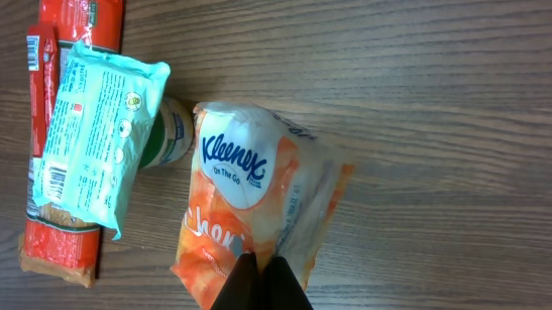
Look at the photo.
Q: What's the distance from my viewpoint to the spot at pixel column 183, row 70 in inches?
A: Somewhere near 12.6 inches.
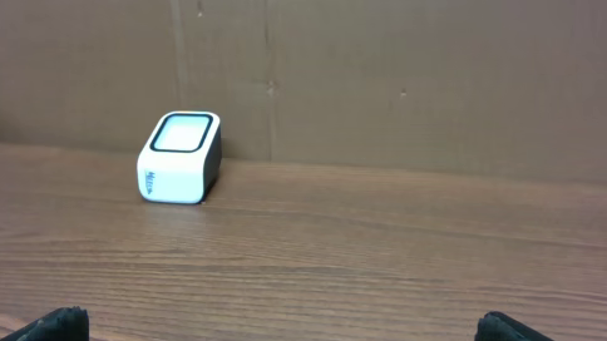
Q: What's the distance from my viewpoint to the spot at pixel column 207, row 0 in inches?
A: Somewhere near 22.7 inches.
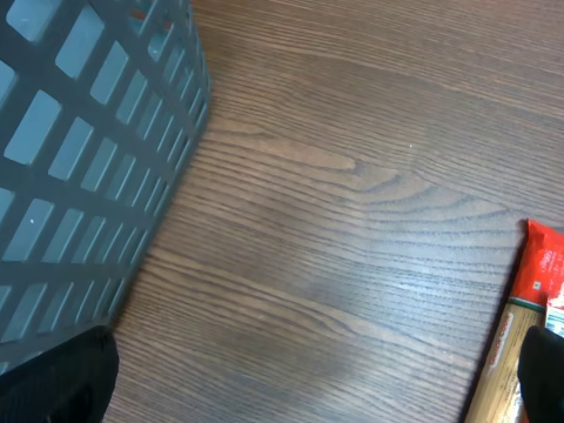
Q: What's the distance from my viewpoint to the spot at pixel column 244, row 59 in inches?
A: Somewhere near 13.8 inches.
